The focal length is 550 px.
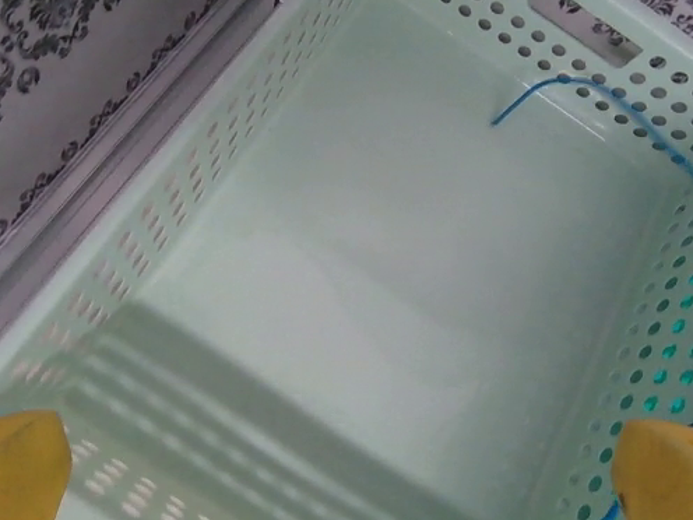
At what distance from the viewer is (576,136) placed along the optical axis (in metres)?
0.357

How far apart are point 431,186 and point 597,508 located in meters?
0.183

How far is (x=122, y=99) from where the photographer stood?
1.094 feet

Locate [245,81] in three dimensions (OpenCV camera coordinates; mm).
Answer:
(-43, -76, 233)

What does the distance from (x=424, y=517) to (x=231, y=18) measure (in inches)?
12.93

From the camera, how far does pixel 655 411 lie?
258mm

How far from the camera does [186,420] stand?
0.266 metres

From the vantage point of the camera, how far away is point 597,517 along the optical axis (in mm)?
249

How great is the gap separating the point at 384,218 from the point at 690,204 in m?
0.187

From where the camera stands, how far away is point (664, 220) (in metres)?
0.345

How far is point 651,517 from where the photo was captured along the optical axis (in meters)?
0.087

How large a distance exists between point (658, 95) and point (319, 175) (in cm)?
20.2

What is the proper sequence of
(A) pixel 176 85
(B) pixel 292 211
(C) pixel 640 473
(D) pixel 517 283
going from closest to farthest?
(C) pixel 640 473 < (B) pixel 292 211 < (D) pixel 517 283 < (A) pixel 176 85

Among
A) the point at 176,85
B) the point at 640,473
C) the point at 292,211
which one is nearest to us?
the point at 640,473

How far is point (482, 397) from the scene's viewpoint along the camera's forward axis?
0.302m

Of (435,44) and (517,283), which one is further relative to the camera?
(435,44)

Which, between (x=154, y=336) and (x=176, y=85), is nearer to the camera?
(x=154, y=336)

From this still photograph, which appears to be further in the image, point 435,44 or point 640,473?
point 435,44

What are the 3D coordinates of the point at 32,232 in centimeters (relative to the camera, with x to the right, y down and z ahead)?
(-17.9, -1.6, 30.8)

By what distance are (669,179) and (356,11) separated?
22.9cm

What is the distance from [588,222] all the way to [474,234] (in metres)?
0.079

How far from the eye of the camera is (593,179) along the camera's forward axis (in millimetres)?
353

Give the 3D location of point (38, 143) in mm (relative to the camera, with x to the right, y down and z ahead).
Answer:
(-163, -62, 283)
